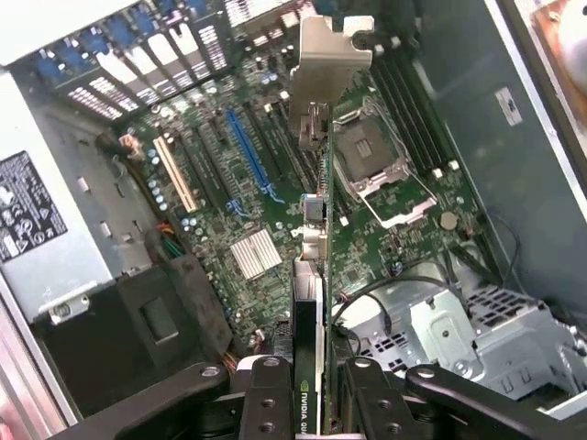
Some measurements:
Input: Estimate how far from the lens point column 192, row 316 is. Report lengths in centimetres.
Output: 29.1 cm
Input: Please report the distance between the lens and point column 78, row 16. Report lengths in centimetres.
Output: 24.2 cm
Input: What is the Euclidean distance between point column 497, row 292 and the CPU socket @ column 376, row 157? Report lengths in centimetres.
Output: 20.0 cm
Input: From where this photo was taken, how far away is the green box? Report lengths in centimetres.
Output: Green box not visible
